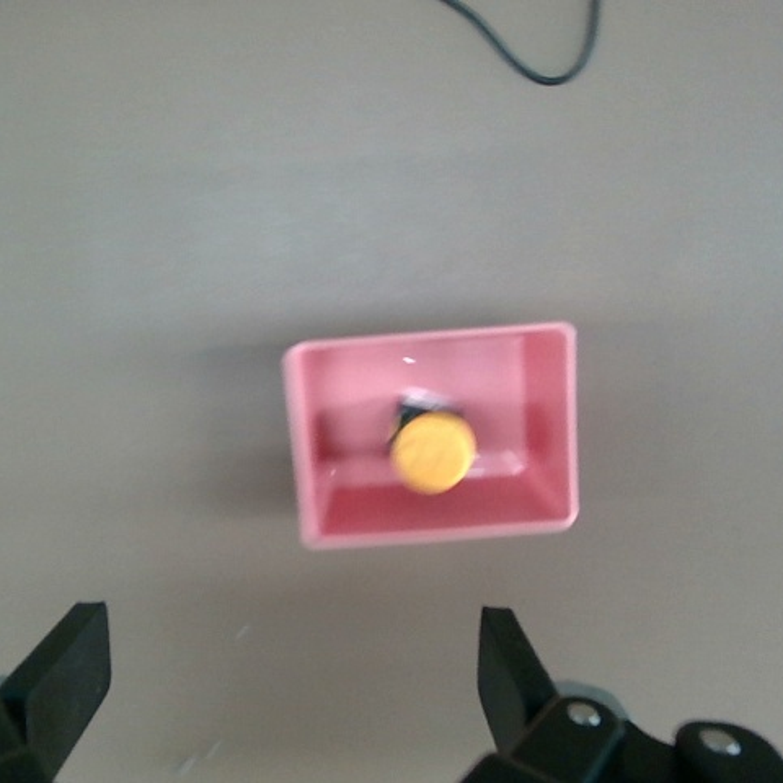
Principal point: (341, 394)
I need the 3D location of the button in the camera's coordinate frame (x right, y down, z forward). What is it in centimetres?
Answer:
(4.6, 2.8, 31.5)
